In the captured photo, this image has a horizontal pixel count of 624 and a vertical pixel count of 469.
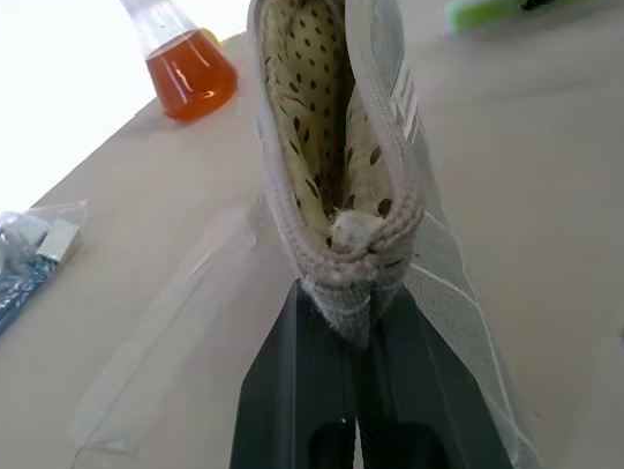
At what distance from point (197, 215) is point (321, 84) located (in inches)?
8.95

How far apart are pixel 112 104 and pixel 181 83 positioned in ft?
1.18

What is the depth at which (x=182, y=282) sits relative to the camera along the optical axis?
271 mm

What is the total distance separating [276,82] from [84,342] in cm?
23.0

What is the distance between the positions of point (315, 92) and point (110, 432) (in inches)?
7.02

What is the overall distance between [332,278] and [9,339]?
1.128ft

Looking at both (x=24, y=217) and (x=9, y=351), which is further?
(x=24, y=217)

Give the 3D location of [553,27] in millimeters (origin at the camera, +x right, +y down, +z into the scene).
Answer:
(162, -140, 311)

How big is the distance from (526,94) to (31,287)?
1.204 ft

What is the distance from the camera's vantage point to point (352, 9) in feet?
0.37

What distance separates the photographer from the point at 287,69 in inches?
4.51

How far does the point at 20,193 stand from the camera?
0.67 metres

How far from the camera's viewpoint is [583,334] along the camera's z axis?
14.5 cm

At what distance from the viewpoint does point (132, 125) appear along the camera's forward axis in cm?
64.0

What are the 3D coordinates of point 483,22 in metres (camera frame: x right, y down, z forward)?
(0.138, -0.170, 0.369)

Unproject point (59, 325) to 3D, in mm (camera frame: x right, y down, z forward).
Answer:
(-172, 62, 298)

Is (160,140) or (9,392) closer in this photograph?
(9,392)

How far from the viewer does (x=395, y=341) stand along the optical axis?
0.219 feet

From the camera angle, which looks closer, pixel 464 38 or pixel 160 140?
pixel 464 38

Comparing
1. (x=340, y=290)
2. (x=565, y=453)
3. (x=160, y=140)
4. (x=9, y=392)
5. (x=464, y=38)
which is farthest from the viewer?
(x=160, y=140)

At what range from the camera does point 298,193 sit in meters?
0.07

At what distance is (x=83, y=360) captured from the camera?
0.830ft

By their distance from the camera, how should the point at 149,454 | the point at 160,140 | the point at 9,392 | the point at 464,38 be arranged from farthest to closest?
the point at 160,140, the point at 464,38, the point at 9,392, the point at 149,454
